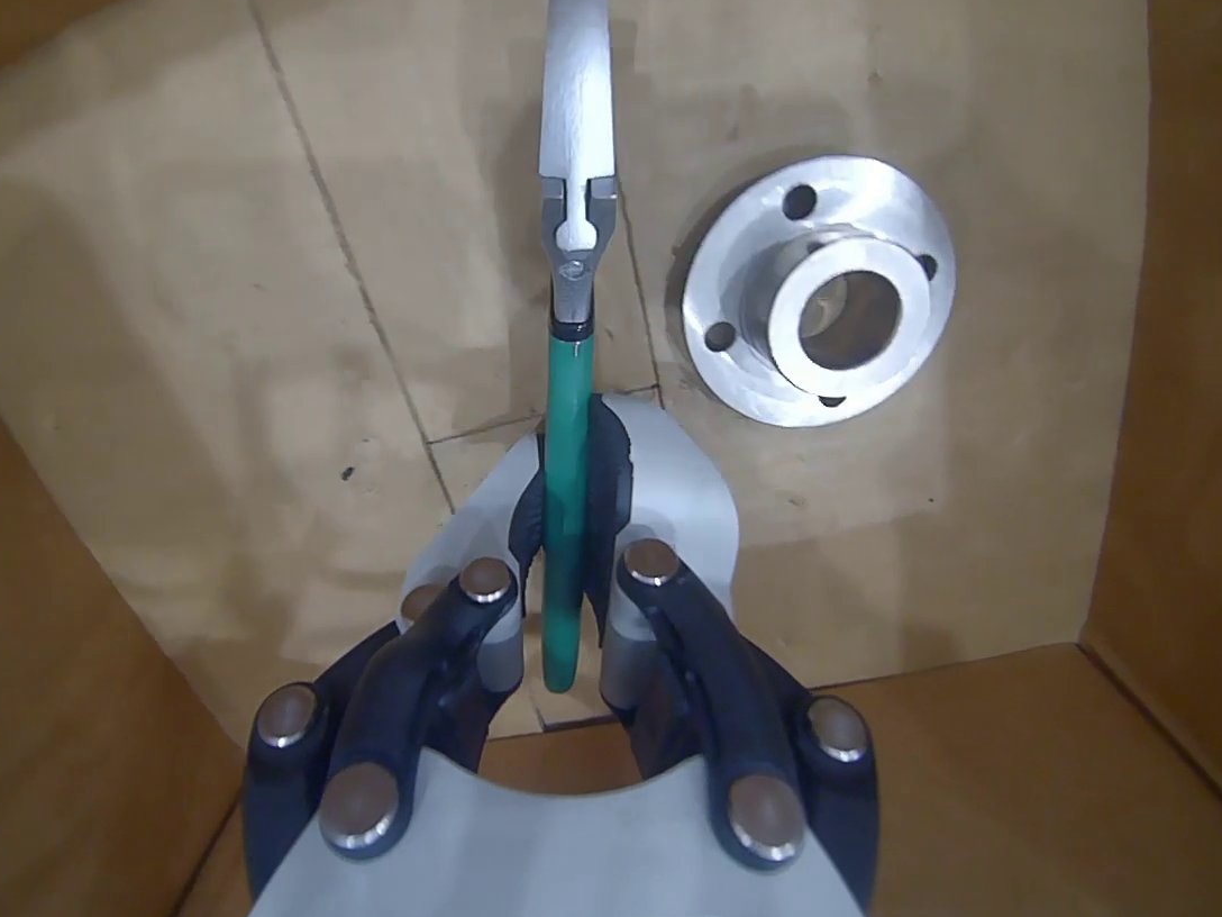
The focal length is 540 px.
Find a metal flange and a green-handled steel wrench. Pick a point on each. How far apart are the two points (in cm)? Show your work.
Metal flange: at (767, 318), depth ≈ 9.7 cm
Green-handled steel wrench: at (577, 112), depth ≈ 8.4 cm
Offset across the image ≈ 4.6 cm
Depth offset = 9.7 - 8.4 = 1.3 cm
Distance = sqrt(offset across the image^2 + depth offset^2) = sqrt(4.6^2 + 1.3^2) = 4.8 cm
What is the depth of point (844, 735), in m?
0.066
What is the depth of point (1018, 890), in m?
0.109
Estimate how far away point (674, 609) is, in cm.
7.9
